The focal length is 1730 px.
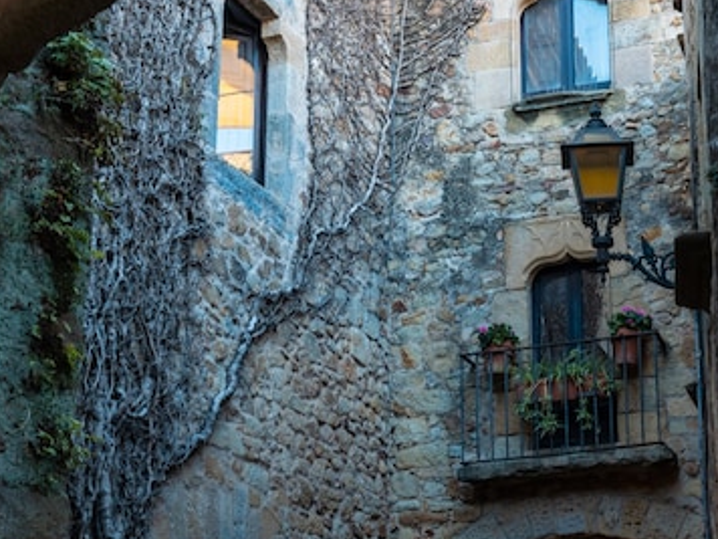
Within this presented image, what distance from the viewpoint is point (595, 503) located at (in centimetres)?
1188

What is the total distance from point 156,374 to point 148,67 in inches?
68.5

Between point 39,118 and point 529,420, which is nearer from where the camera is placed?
point 39,118

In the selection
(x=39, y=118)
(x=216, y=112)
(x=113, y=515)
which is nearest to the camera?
(x=39, y=118)

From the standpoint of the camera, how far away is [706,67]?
6369 mm

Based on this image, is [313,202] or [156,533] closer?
[156,533]

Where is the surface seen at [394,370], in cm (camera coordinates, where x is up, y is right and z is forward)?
(-73, 26, 1256)

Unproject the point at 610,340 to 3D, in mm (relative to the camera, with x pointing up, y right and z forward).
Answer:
(-494, 1755, 12031)

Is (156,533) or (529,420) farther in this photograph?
(529,420)

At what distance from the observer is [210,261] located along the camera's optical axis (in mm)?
10143

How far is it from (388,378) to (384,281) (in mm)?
717

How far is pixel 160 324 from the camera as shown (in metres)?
9.45

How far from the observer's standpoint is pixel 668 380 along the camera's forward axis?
1191cm

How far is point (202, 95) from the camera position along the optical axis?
405 inches

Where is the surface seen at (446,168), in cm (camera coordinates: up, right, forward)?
(76, 66, 1306)

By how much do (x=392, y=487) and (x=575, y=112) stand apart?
10.4 feet

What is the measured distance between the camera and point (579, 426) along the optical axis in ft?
39.5

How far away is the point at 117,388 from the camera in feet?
29.4

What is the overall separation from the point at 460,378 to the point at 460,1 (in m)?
3.15

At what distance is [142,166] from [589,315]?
421 cm

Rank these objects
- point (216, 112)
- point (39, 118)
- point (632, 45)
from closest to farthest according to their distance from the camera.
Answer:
1. point (39, 118)
2. point (216, 112)
3. point (632, 45)

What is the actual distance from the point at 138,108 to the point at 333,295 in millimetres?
2633

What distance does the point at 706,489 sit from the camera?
7.65 meters
